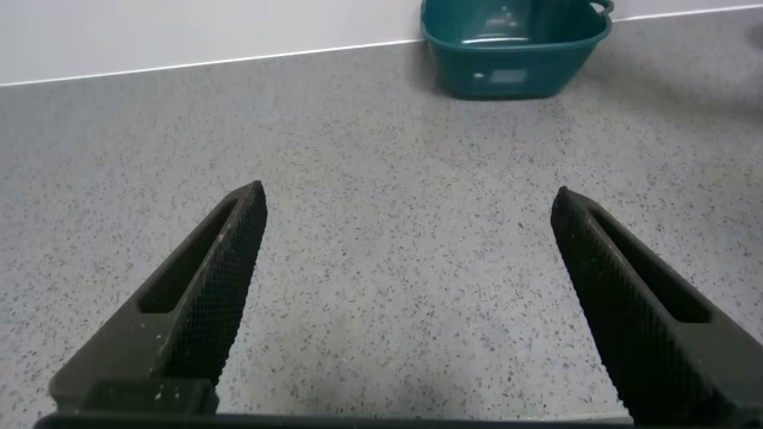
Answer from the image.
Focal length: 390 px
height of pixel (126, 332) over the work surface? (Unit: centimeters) 19.5
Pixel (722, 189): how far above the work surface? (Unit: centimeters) 0.0
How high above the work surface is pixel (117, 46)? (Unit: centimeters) 4.6
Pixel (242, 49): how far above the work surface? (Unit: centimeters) 2.2
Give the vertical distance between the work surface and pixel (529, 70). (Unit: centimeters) 4.6
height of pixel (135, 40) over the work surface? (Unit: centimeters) 5.1
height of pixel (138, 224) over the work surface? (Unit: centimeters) 0.0
